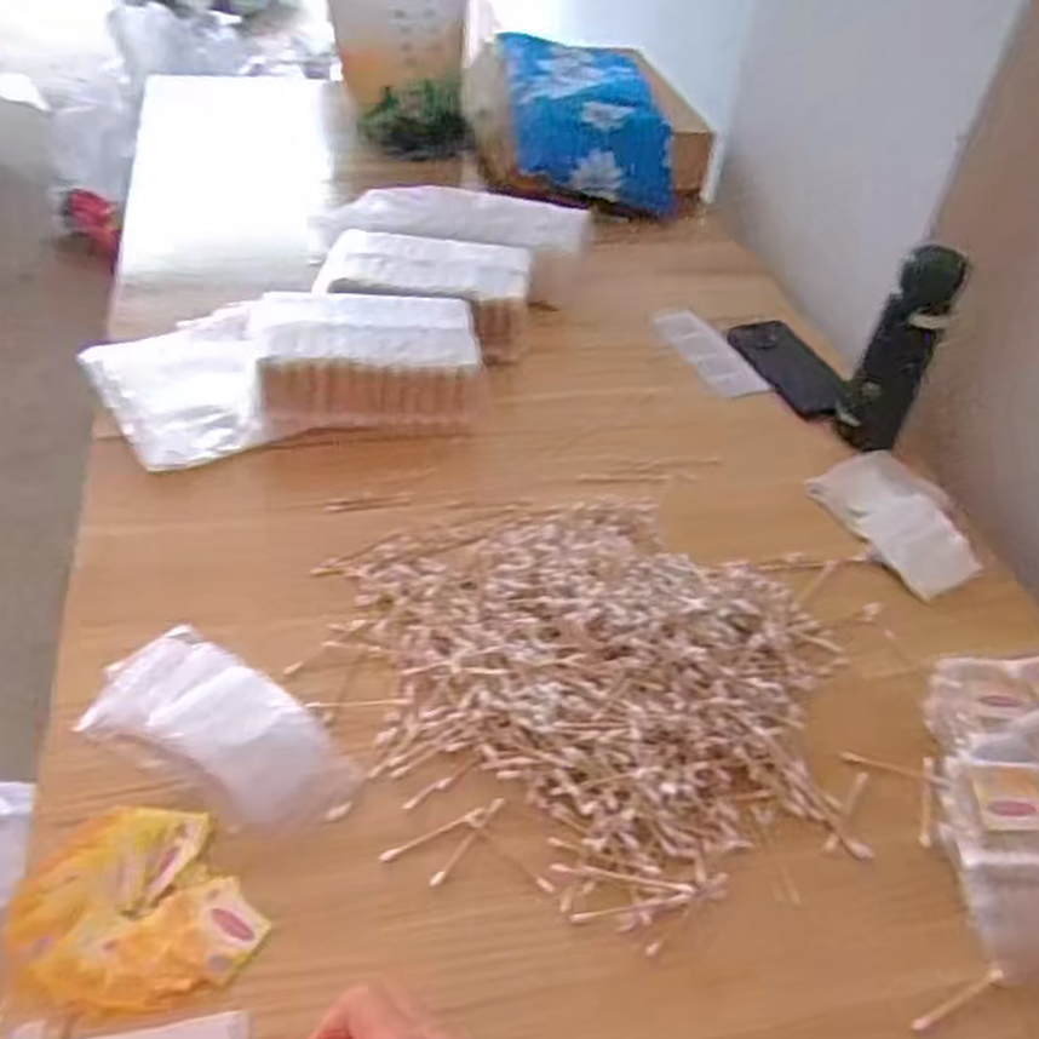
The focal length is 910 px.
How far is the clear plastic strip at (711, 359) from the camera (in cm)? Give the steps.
Edge pixels: (666, 312), (748, 395)
Actual size ~ 12.2 cm
Size in pixels = sqrt((748 - 666)**2 + (395 - 312)**2) = 117 px
Distance = focal length * actual size / size in pixels = 910 * 12.2 / 117 = 94.9 cm
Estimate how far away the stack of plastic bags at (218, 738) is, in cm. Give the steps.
Edge pixels: (110, 666), (351, 799)
Actual size ~ 17.6 cm
Size in pixels = sqrt((351 - 110)**2 + (799 - 666)**2) = 275 px
Distance = focal length * actual size / size in pixels = 910 * 17.6 / 275 = 58.2 cm
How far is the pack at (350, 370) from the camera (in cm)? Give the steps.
Edge pixels: (257, 361), (482, 361)
Actual size ~ 20.1 cm
Size in pixels = 482 - 257 = 225 px
Distance = focal length * actual size / size in pixels = 910 * 20.1 / 225 = 81.3 cm
